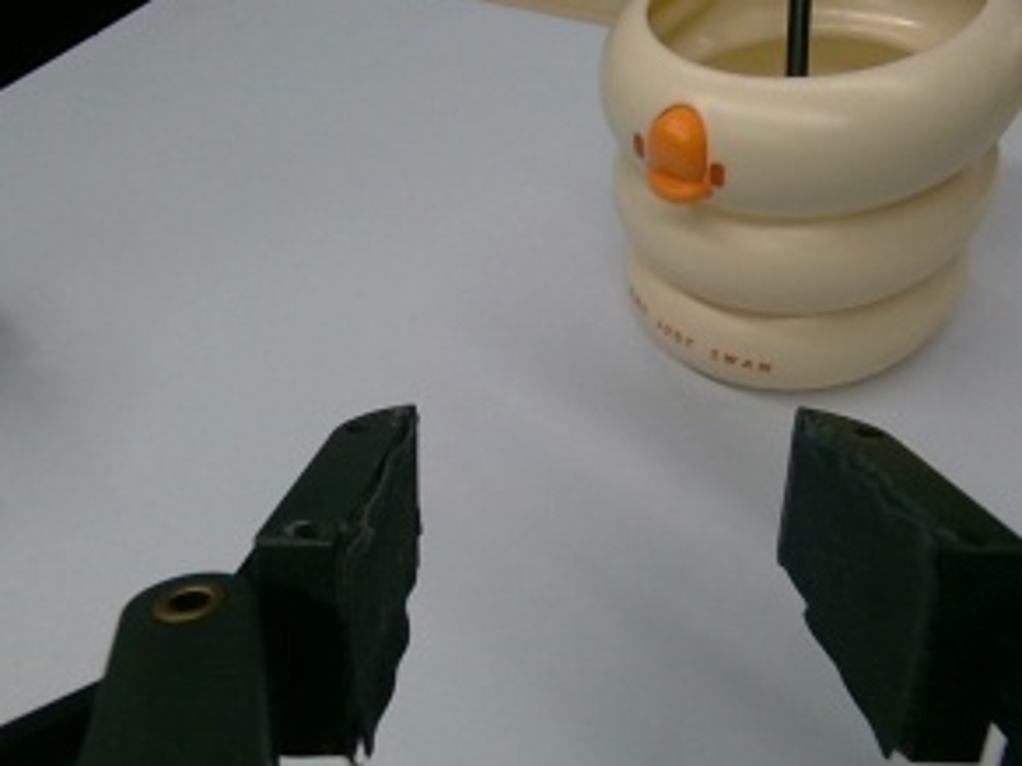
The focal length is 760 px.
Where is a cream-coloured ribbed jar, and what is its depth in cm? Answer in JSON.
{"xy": [803, 183], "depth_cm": 16.9}
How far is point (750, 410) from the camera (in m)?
0.228
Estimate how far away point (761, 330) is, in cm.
20.8
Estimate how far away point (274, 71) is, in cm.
43.3
